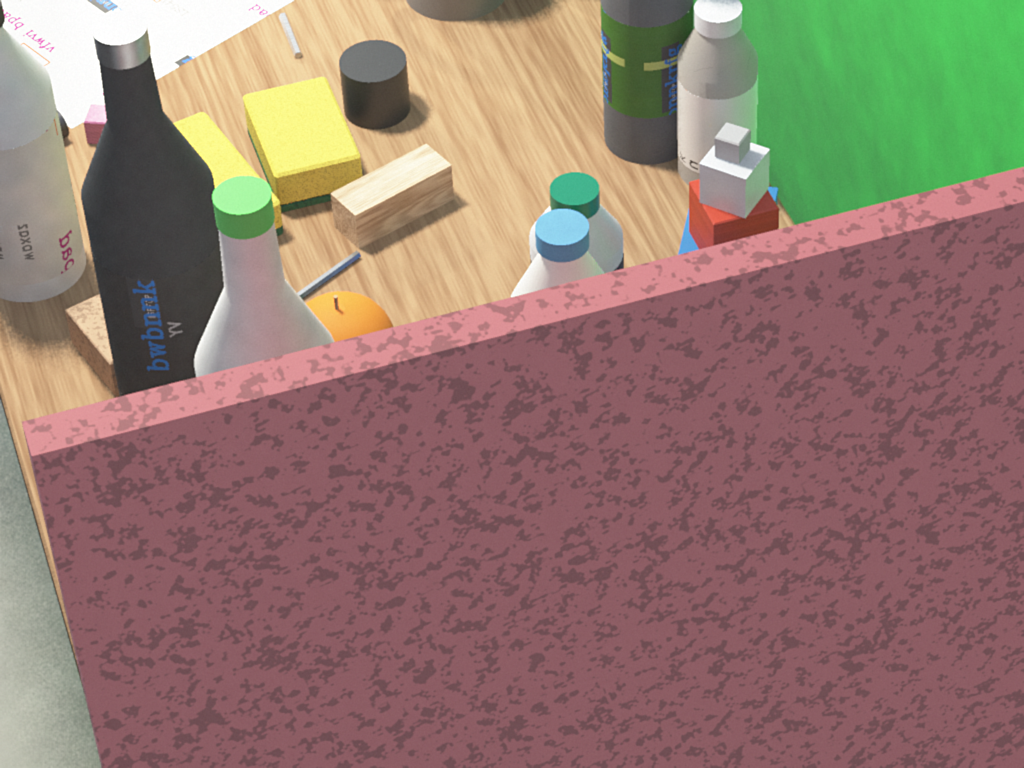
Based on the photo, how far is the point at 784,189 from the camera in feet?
8.562

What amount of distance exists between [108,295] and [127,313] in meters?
0.015

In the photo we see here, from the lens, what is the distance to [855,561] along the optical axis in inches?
52.91

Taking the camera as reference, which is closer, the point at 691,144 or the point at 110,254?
the point at 110,254

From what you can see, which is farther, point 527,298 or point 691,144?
point 691,144

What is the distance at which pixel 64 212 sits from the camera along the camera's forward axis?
1845mm

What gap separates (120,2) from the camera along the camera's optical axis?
6.867 feet

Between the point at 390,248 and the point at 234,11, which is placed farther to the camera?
the point at 234,11

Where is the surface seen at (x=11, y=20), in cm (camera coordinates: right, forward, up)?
(-35.7, 208.4, 25.9)

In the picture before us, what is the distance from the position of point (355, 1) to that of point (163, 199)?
48.9 centimetres

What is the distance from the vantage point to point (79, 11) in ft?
6.850

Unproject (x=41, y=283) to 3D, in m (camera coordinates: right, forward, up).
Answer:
(-0.300, 1.865, 0.064)

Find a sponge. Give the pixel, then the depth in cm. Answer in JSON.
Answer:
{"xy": [302, 142], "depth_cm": 192.3}

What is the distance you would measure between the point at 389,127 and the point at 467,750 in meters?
0.723

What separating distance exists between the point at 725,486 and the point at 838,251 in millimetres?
133

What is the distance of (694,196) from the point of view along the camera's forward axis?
1.769 m

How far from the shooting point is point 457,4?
205.0 centimetres

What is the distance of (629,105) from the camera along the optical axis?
191.0 centimetres
